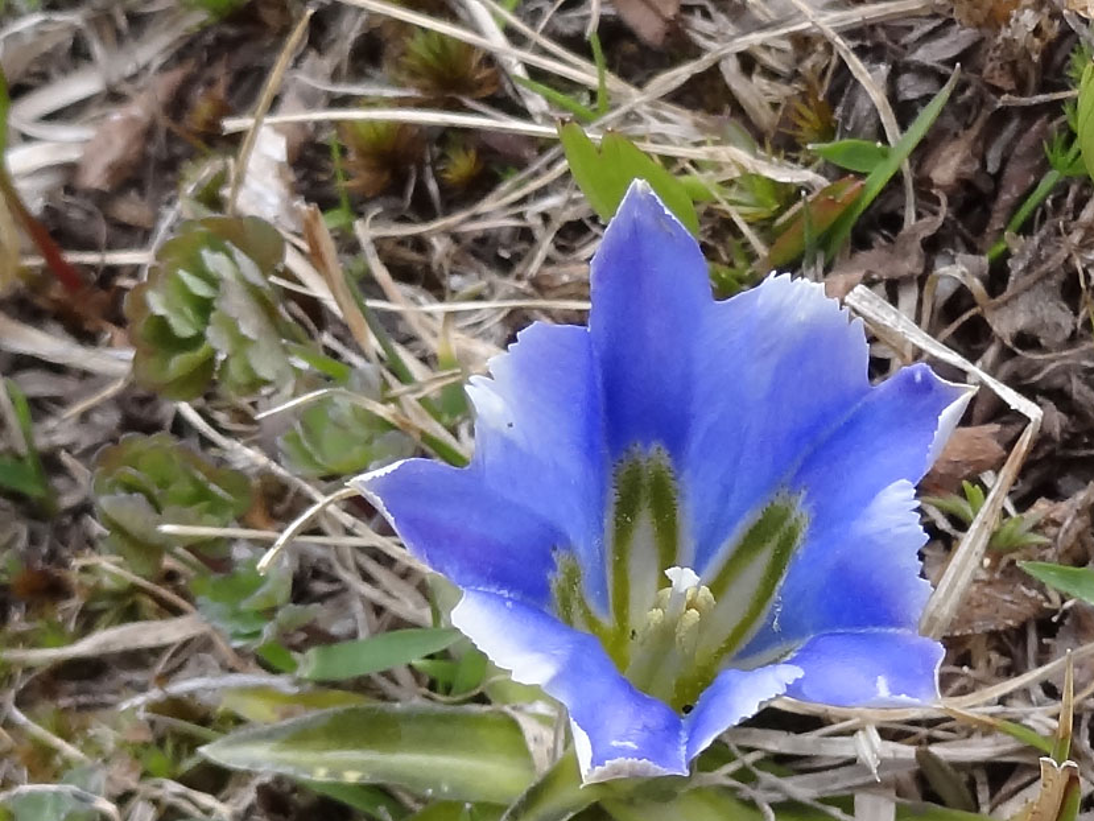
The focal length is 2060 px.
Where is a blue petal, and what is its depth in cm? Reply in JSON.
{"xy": [647, 324], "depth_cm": 13.4}
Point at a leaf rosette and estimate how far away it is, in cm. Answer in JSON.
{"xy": [213, 313], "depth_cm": 16.9}
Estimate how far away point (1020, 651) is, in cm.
16.5
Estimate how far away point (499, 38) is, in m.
0.187
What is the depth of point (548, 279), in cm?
18.1
